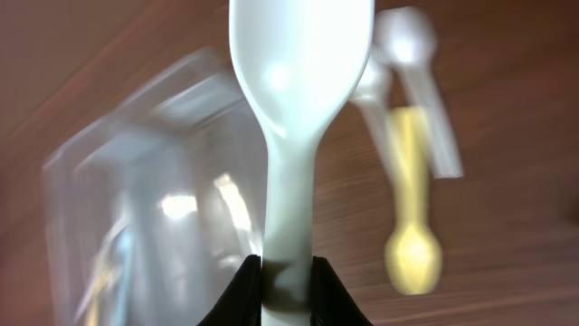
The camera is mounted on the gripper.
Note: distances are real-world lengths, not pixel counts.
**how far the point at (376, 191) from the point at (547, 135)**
135 mm

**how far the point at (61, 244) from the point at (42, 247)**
62 mm

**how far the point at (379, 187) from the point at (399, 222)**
35 mm

